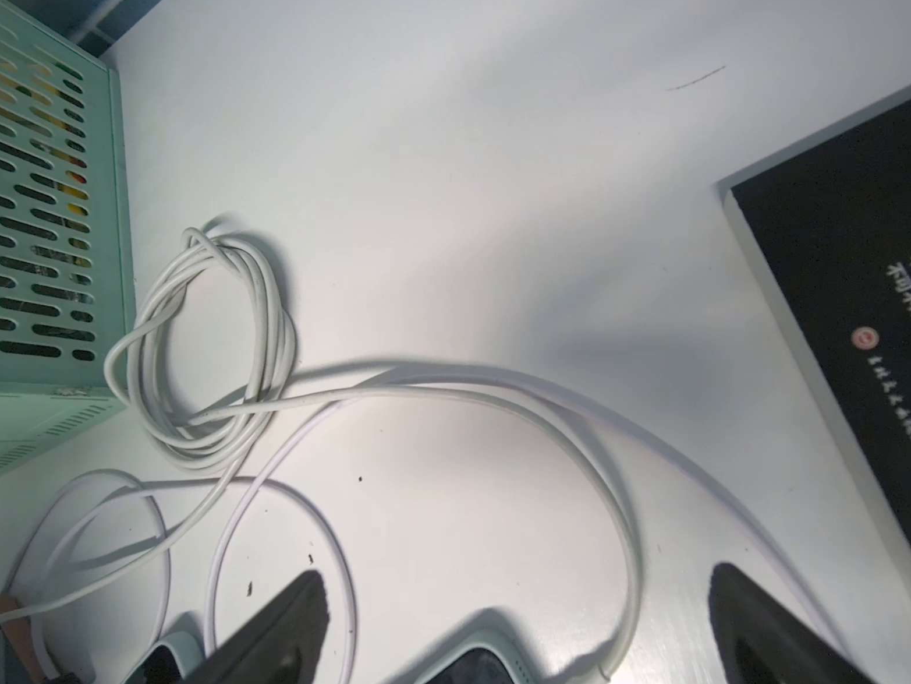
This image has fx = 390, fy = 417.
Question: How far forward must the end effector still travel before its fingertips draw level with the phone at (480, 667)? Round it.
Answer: 1 in

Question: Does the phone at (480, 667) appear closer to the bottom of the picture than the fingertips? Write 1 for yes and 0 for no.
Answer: 1

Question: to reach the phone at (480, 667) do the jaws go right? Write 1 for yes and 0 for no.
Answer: 0

